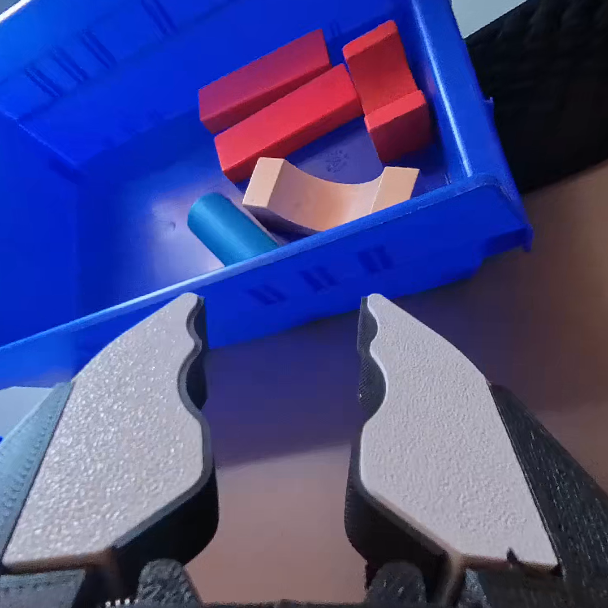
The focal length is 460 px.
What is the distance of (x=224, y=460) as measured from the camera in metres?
0.227

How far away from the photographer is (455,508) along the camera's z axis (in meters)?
0.068

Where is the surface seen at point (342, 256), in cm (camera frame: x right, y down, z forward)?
(1.3, -1.6, 16.3)

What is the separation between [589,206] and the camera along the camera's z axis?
22.3 cm

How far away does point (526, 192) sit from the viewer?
24.2cm

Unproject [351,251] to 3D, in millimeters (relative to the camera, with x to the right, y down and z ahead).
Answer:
(16, -17, 162)

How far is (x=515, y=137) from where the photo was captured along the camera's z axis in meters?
0.238

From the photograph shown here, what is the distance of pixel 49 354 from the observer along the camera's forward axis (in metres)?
0.201

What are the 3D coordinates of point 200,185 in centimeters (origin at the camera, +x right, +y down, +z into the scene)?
(-7.2, -7.9, 31.5)

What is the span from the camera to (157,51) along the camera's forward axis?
306 millimetres

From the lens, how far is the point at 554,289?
208 mm

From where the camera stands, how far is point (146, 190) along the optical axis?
33.4 cm
